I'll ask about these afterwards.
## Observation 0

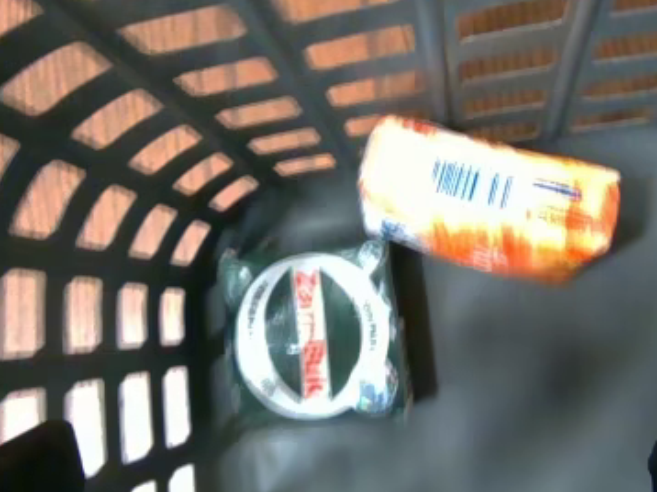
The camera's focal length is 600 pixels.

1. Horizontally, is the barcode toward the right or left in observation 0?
right
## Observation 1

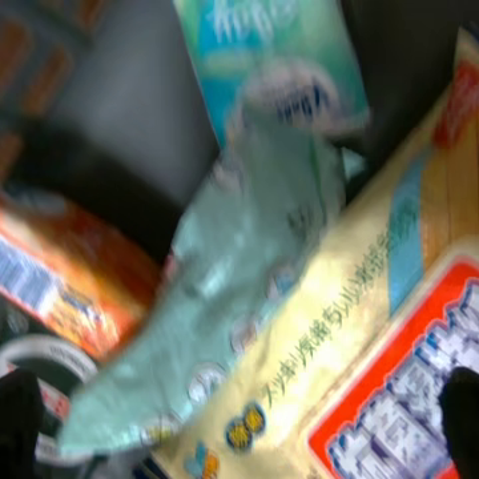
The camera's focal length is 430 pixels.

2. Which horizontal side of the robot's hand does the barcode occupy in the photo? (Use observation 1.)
left
